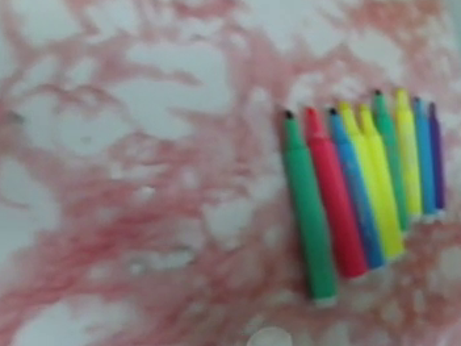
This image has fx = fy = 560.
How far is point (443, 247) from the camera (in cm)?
51.6
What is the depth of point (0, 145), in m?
0.215
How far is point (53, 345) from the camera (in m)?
0.222
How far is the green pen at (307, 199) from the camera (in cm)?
34.9
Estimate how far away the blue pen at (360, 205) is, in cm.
39.5
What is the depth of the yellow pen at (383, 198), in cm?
42.7
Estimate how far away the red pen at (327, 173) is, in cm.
37.4
